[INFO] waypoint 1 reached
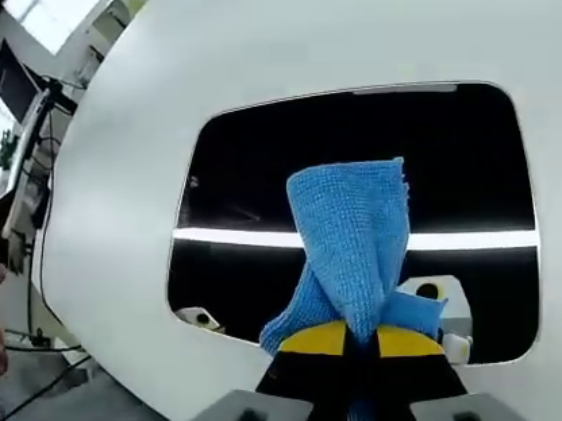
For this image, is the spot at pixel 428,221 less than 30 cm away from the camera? Yes
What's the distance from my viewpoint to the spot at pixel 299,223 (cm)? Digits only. 12.1
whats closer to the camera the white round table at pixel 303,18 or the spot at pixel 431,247 spot at pixel 431,247
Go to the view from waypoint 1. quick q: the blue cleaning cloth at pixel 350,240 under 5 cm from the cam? No
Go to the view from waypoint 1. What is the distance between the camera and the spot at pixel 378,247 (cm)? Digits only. 11.0
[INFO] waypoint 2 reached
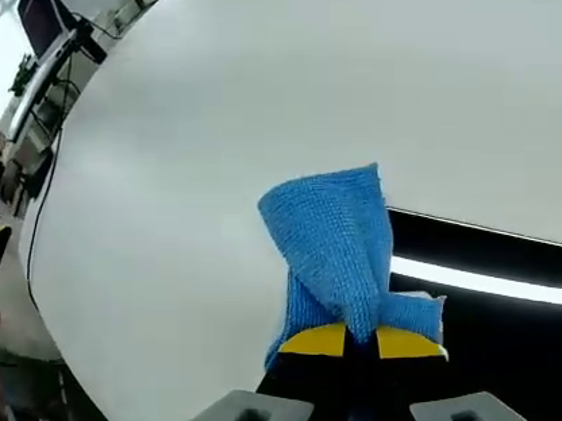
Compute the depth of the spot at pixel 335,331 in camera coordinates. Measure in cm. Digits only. 9.5
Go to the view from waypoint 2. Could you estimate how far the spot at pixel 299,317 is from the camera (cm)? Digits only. 11.2
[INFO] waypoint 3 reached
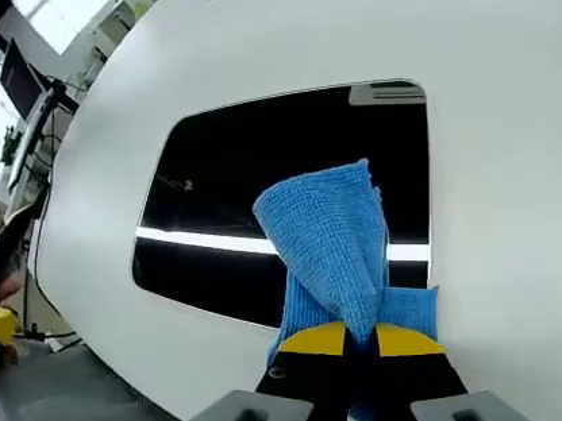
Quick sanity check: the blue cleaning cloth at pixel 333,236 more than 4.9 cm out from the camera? Yes
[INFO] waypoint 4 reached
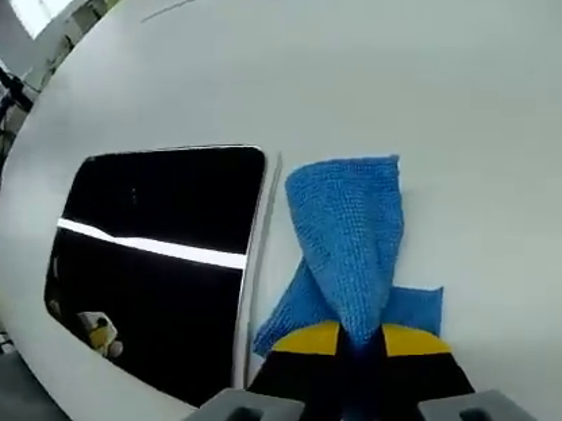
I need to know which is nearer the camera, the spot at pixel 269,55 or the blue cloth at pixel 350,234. blue cloth at pixel 350,234
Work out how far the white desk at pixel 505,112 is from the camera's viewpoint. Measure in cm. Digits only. 13.8
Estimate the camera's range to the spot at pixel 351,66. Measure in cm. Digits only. 18.8
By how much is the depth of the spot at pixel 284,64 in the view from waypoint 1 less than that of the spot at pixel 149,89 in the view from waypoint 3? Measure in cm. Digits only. 14.5
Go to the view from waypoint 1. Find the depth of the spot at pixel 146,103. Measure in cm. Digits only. 29.9
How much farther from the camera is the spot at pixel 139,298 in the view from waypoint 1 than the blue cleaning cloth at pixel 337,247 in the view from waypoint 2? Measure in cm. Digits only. 10.7
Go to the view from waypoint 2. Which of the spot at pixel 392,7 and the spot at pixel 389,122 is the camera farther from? spot at pixel 392,7
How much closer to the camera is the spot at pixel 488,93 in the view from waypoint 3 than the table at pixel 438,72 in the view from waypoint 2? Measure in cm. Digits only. 2.9
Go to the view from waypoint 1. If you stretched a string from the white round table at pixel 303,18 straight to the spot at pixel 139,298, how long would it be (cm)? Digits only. 28.6
